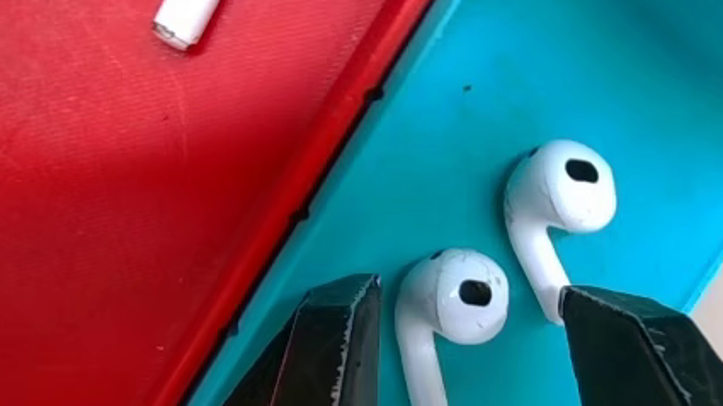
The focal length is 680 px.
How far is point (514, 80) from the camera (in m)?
0.111
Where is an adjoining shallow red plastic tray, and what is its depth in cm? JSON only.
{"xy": [101, 182], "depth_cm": 9.9}
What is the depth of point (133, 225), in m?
0.101
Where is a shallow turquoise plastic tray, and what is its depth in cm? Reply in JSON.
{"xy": [611, 17], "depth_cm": 11.3}
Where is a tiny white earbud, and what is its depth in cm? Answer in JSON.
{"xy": [562, 187], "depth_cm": 10.5}
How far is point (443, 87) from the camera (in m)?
0.109
